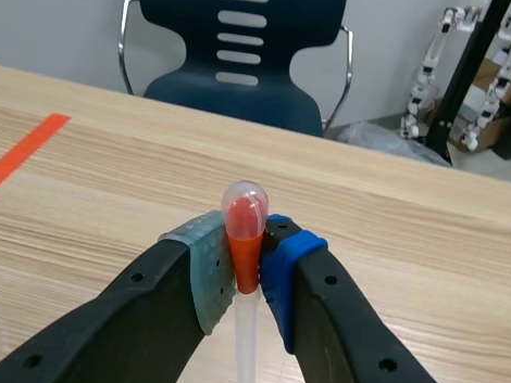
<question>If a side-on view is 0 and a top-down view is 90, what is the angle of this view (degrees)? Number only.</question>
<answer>41</answer>
